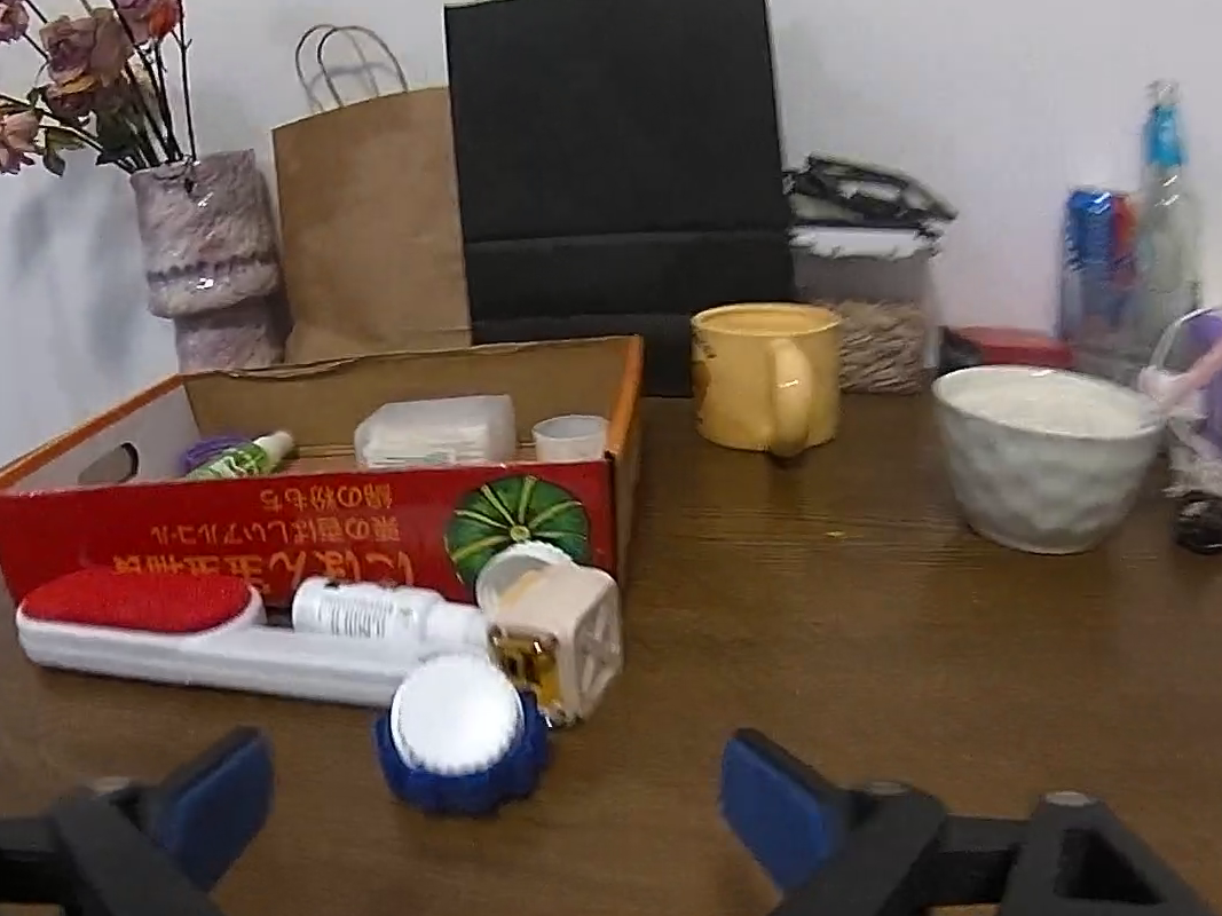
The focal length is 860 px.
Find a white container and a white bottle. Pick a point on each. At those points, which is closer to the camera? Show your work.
White container: pixel (435, 431), depth ~ 48.8 cm
White bottle: pixel (372, 610), depth ~ 32.5 cm
Compare the depths: 32.5 < 48.8
Answer: white bottle
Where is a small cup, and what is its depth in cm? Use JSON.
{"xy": [569, 436], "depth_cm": 51.6}
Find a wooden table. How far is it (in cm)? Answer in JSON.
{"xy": [842, 688], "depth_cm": 28.5}
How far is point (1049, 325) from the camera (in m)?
0.615
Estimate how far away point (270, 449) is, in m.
0.548
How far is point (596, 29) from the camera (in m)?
0.544
